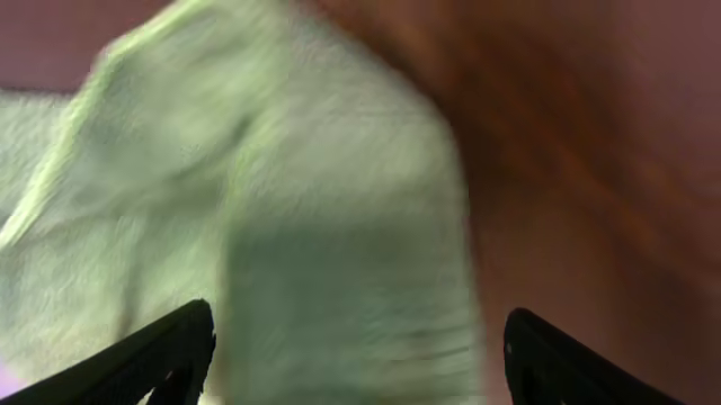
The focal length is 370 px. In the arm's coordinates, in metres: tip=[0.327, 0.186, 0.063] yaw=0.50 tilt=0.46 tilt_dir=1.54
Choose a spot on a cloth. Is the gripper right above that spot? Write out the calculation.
Cloth: pixel (243, 185)
Where the gripper would land: (322, 279)
Offset right in the image ≈ -0.031 m
Offset up in the image ≈ 0.039 m
Image right, in the arm's axes = (cos(yaw), sin(yaw)) = (cos(0.50), sin(0.50)) = (0.878, 0.479)
Image up, in the arm's axes = (-sin(yaw), cos(yaw)) = (-0.479, 0.878)
Move = offset right · image right + offset up · image up = -0.031 · (0.878, 0.479) + 0.039 · (-0.479, 0.878) = (-0.046, 0.019) m
New position = tip + move = (0.327, 0.186) + (-0.046, 0.019) = (0.281, 0.205) m
Distance to move = √((-0.046)² + 0.019²) = 0.050 m
Lined up (within 0.02 m)? 0.050 ≥ 0.02, so no
